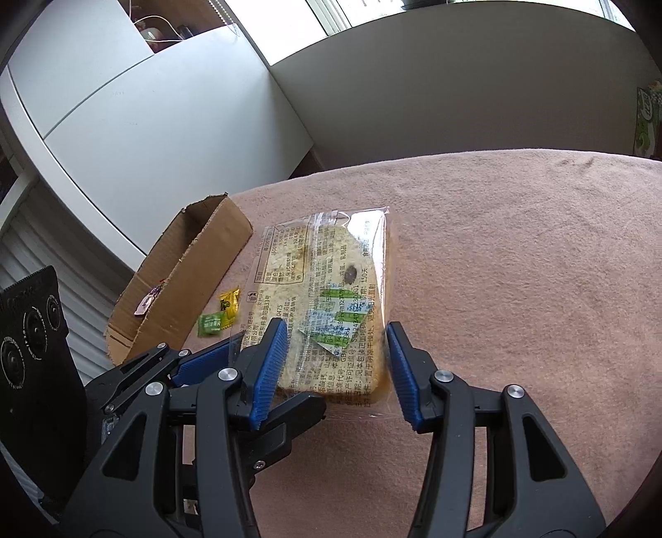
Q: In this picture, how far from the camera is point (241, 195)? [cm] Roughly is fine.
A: about 44 centimetres
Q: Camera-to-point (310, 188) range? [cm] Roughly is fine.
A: about 33 centimetres
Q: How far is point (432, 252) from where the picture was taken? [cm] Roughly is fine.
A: about 19 centimetres
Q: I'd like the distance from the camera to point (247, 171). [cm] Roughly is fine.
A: about 59 centimetres
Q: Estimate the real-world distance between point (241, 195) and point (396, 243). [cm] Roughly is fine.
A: about 33 centimetres
